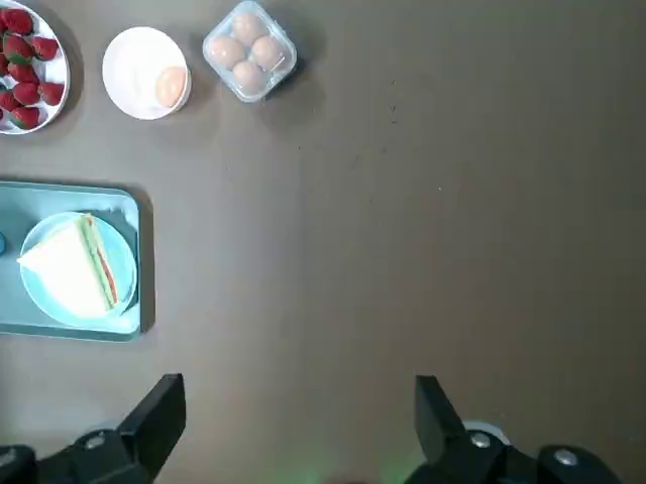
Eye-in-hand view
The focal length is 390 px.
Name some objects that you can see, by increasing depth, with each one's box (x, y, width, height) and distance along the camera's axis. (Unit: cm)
1. brown egg: [232, 12, 36, 35]; 50.1 cm
2. brown egg: [252, 35, 34, 37]; 50.6 cm
3. brown egg: [208, 36, 38, 34]; 50.8 cm
4. clear plastic egg carton: [203, 1, 94, 102]; 51.4 cm
5. brown egg: [233, 60, 33, 36]; 51.7 cm
6. brown egg: [155, 67, 32, 41]; 54.0 cm
7. white plate: [102, 26, 89, 94]; 54.5 cm
8. red strawberry: [32, 36, 27, 24]; 55.0 cm
9. red strawberry: [8, 64, 31, 20]; 55.2 cm
10. red strawberry: [12, 83, 28, 22]; 55.5 cm
11. red strawberry: [38, 82, 27, 24]; 56.0 cm
12. white plate: [0, 0, 71, 135]; 56.5 cm
13. red strawberry: [11, 107, 28, 23]; 56.6 cm
14. sandwich: [18, 214, 101, 105]; 57.3 cm
15. light blue plate: [20, 212, 117, 120]; 60.6 cm
16. blue tray: [0, 180, 141, 162]; 60.9 cm

